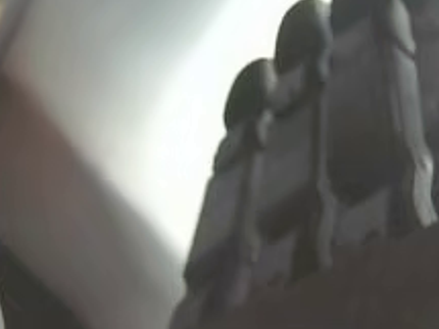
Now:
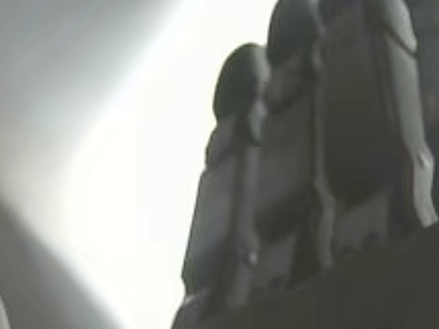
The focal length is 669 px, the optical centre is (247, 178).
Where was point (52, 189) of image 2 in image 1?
[132, 145]
